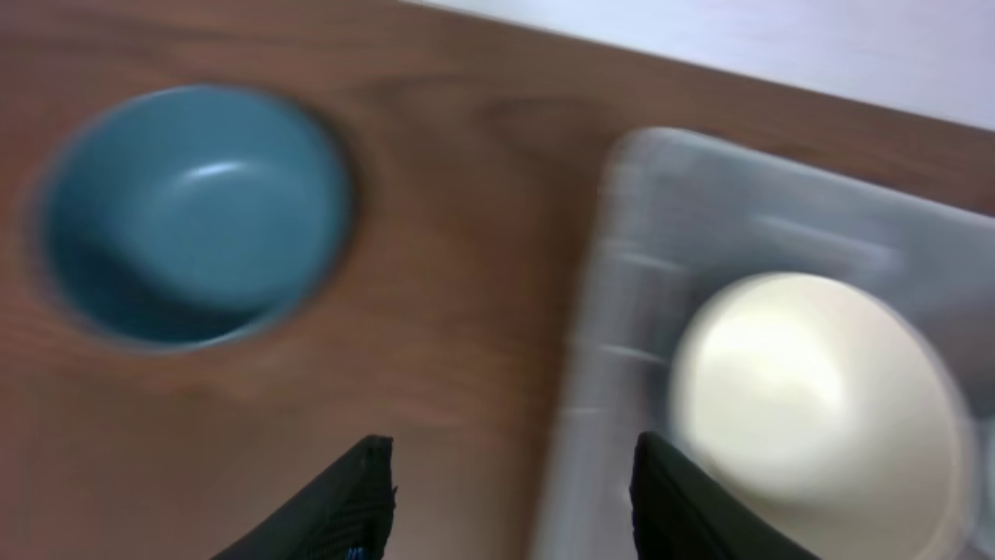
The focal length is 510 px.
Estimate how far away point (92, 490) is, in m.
0.299
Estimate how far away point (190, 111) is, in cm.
32.6
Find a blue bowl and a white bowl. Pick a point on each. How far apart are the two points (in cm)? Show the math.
Blue bowl: at (198, 204), depth ≈ 35.8 cm
White bowl: at (820, 420), depth ≈ 32.7 cm
Difference across the image ≈ 44.9 cm
Depth difference = 35.8 − 32.7 = 3.1 cm
Straight-line distance = √(difference across the image² + depth difference²) = √(44.9² + 3.1²) = 45.0 cm
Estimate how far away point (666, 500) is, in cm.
7.6
